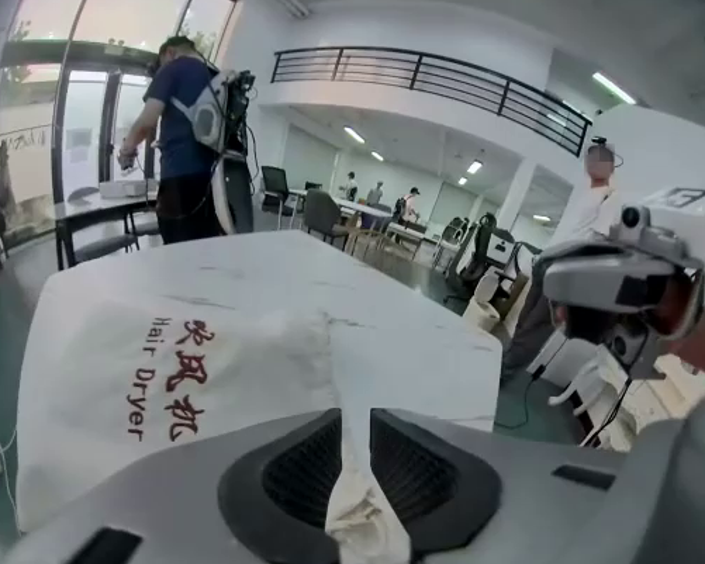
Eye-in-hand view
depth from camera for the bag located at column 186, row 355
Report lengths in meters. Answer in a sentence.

In this image, the depth of the bag located at column 186, row 355 is roughly 0.151 meters.

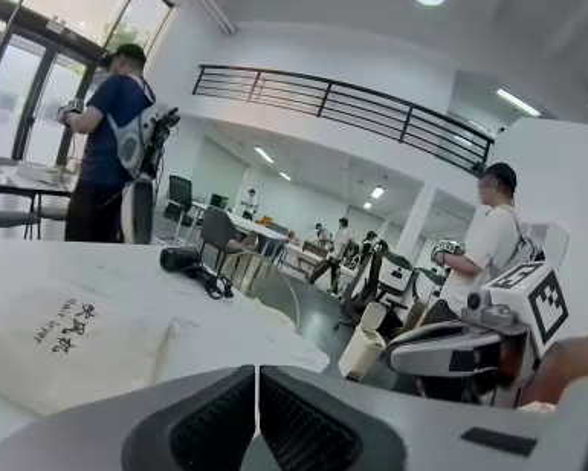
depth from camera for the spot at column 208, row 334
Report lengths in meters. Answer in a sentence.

In this image, the depth of the spot at column 208, row 334 is roughly 0.452 meters.

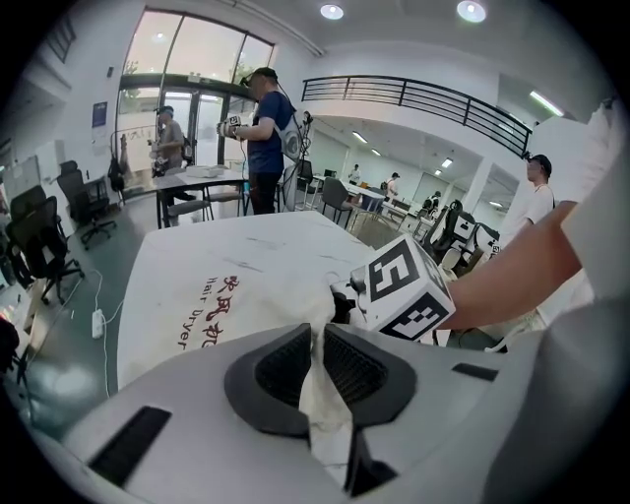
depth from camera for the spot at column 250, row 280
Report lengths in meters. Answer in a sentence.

In this image, the depth of the spot at column 250, row 280 is roughly 0.302 meters.

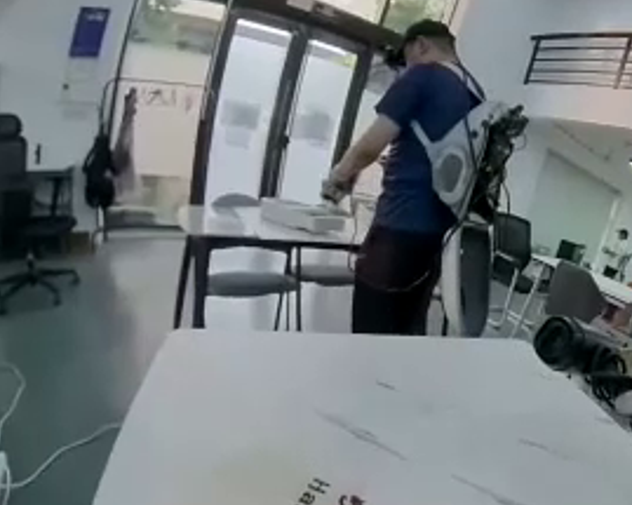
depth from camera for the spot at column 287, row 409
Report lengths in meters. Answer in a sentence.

In this image, the depth of the spot at column 287, row 409 is roughly 0.450 meters.

